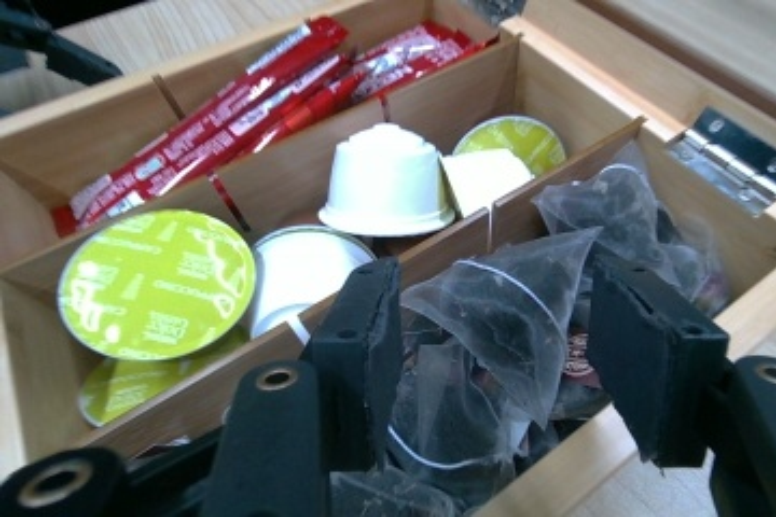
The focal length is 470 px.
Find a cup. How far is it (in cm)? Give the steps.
Pixel: (384, 197)
Opposite edges: (330, 179), (442, 179)
Size in pixels = 442 - 330 = 112 px
Actual size: about 4.1 cm
Distance from the camera = focal length * actual size / size in pixels = 470 * 4.1 / 112 = 17.2 cm
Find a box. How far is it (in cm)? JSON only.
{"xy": [583, 70], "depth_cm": 18.9}
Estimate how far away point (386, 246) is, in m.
0.179
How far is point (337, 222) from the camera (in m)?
0.168
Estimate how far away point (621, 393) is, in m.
0.083
